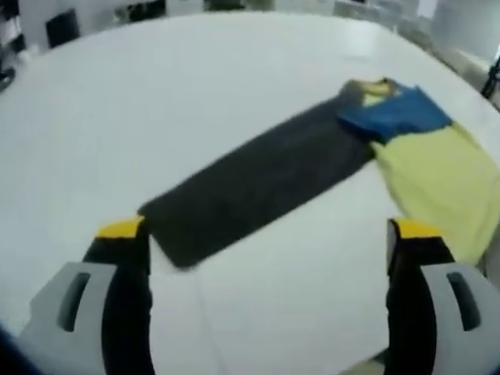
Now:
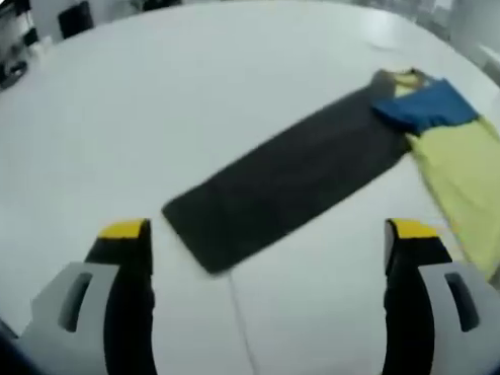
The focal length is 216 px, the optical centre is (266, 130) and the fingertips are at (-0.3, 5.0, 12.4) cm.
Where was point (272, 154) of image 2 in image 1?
[242, 160]
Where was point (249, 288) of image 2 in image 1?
[215, 284]
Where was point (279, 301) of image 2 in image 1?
[242, 297]
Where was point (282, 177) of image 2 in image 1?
[250, 182]
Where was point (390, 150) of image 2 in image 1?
[353, 157]
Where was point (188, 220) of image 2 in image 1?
[162, 220]
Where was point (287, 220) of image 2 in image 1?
[252, 221]
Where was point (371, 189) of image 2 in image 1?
[334, 193]
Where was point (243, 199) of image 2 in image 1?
[212, 201]
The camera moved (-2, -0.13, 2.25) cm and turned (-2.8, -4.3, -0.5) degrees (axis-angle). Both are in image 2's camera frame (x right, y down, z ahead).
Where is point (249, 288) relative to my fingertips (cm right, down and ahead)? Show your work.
In image 1: (215, 284)
Lens distortion: large, but it mostly cancels out here
With the camera's turn undone = (215, 284) rotated by (2.8, 4.3, 0.5) degrees = (232, 266)
Shift in y = 266 − 288 = -22 px
Pixels from centre = 266 − 130 = 136 px
Depth = (focal length × move down − pixels from centre × move ahead) / shift = (216 × (-0.13) − 136 × 2.25) / (-22) = (-28.08 − 306) / (-22) = -334.08 / (-22) = 15.2 cm
Right of the camera ≈ -1.5 cm
Down from the camera ≈ 13.8 cm
From the fingertips = (right, down, depth) − fingertips = (-1.5, 13.8, 15.2) − (-0.3, 5.0, 12.4) = (-1.2, 8.8, 2.8) cm
Between the fingers? no
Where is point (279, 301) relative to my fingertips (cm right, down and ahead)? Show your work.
In image 1: (242, 297)
Lens distortion: too large to triangulate
Depth by eye ≈ 13.5 cm
Right of the camera ≈ 1.1 cm
Down from the camera ≈ 13.9 cm
From the fingertips = (right, down, depth) − fingertips = (1.1, 13.9, 13.5) − (-0.3, 5.0, 12.4) = (1.4, 8.9, 1.1) cm
Between the fingers? no
